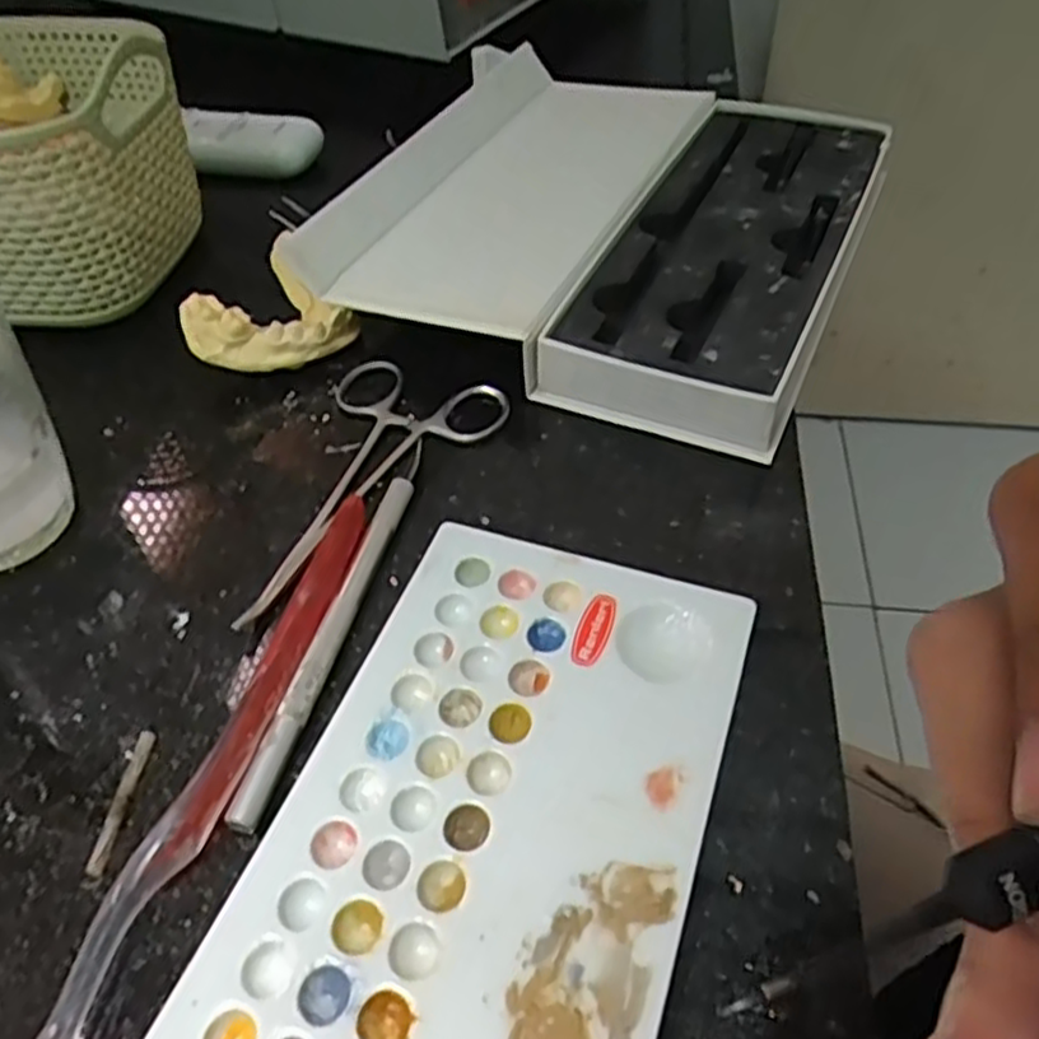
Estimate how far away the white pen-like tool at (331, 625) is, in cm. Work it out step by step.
Opposite edges: (421, 448), (234, 829)
Real size parallel to the image plane ≈ 12.2 cm
Apparent size = sqrt((421 - 234)^2 + (829 - 448)^2) = 424 px
Focal length ≈ 850 px
Depth = focal length * real size / apparent size = 850 * 12.2 / 424 = 24.5 cm
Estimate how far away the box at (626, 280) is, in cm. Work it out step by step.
Opposite edges: (285, 238), (804, 380)
Real size parallel to the image plane ≈ 23.2 cm
Apparent size = sqrt((804 - 285)^2 + (380 - 238)^2) = 538 px
Depth = focal length * real size / apparent size = 850 * 23.2 / 538 = 36.7 cm
